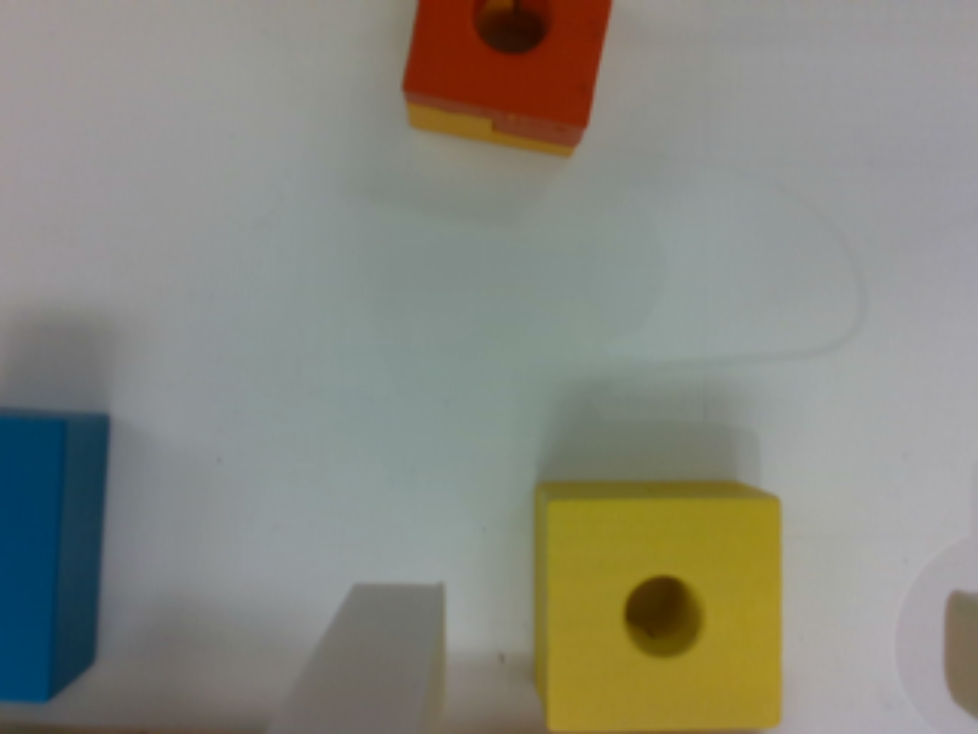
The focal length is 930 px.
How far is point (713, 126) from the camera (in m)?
0.231
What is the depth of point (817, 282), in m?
0.232
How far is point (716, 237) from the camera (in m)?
0.231
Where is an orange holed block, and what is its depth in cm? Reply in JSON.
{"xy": [514, 65], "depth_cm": 19.9}
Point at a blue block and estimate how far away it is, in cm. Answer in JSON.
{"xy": [53, 451], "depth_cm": 19.9}
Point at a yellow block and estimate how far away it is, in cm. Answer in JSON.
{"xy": [661, 573], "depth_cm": 20.1}
